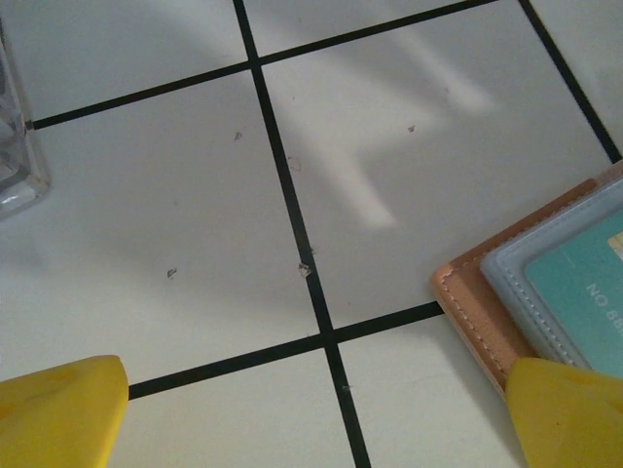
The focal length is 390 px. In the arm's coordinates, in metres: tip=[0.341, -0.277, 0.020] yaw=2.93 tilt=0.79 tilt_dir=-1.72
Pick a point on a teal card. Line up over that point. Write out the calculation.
Teal card: pixel (576, 277)
Going straight down, the gripper lands at: (317, 375)
Gap right in the picture ≈ 0.067 m
Gap up in the picture ≈ 0.025 m
Picture right, in the arm's axes = (cos(yaw), sin(yaw)) = (cos(2.93), sin(2.93)) = (-0.978, 0.210)
Picture up, in the arm's axes = (-sin(yaw), cos(yaw)) = (-0.210, -0.978)
Move = gap right · picture right + gap up · picture up = 0.067 · (-0.978, 0.210) + 0.025 · (-0.210, -0.978) = (-0.071, -0.010) m
Target = tip + move = (0.341, -0.277) + (-0.071, -0.010) = (0.270, -0.287) m
Distance to move = √((-0.071)² + (-0.010)²) = 0.072 m
Already lined up (within 0.02 m)? 0.072 ≥ 0.02, so no
